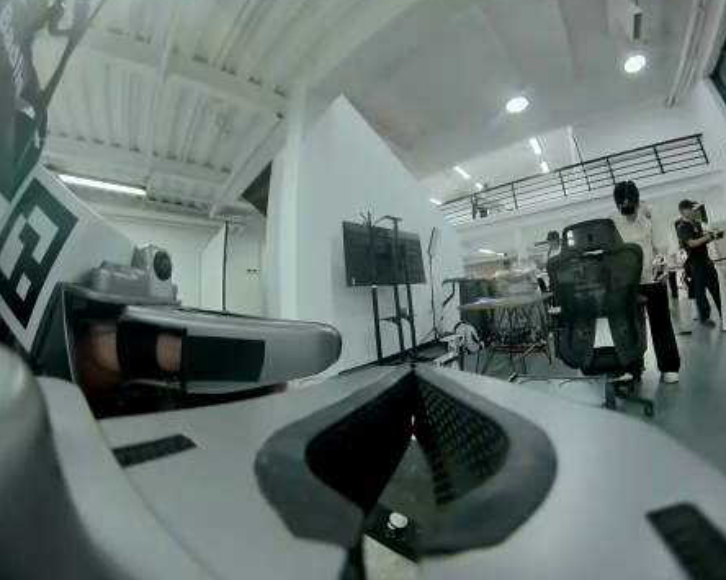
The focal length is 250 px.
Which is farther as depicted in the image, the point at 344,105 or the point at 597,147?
the point at 597,147

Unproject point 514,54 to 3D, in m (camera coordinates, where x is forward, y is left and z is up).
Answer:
(2.970, -2.893, 4.767)

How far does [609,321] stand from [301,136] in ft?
6.814

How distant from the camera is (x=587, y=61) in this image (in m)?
2.437

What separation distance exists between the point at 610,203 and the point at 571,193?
108.3 cm

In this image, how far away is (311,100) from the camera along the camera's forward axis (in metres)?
1.418

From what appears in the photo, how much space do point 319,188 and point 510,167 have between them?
23.046 ft

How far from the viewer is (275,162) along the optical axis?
2246mm

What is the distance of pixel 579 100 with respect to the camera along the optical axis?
130.39 inches

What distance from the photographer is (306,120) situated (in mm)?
1402

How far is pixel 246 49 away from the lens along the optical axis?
3.954ft

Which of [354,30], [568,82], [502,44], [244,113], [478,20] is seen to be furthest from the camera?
[568,82]

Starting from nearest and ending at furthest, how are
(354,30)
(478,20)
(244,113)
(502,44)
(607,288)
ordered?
(607,288) → (354,30) → (244,113) → (478,20) → (502,44)

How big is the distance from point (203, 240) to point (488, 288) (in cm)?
465.0

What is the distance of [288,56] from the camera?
51.12 inches

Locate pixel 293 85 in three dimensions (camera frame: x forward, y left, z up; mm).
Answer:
(1555, 630, 1563)

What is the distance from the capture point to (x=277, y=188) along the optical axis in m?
2.161

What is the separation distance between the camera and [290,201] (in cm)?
142.3

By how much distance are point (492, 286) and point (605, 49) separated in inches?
228.73

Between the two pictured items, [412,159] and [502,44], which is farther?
[412,159]

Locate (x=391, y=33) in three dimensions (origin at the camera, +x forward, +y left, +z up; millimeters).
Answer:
(921, -84, 1406)

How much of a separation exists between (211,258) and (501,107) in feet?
22.446

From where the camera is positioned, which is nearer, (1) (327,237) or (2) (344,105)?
(1) (327,237)
